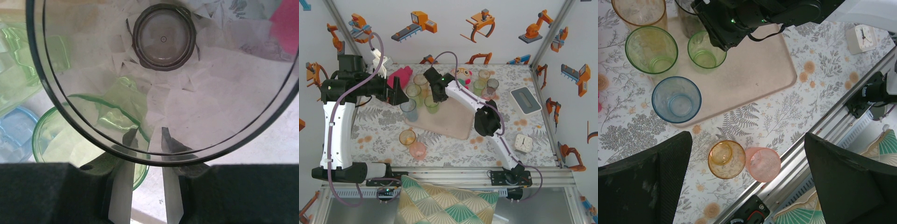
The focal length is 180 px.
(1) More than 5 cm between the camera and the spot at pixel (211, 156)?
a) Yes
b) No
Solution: a)
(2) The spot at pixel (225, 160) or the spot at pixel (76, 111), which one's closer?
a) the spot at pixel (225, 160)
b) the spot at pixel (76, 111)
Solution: b)
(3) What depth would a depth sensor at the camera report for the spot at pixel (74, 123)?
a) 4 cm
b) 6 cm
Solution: b)
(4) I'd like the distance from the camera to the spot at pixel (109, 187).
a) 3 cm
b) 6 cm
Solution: b)
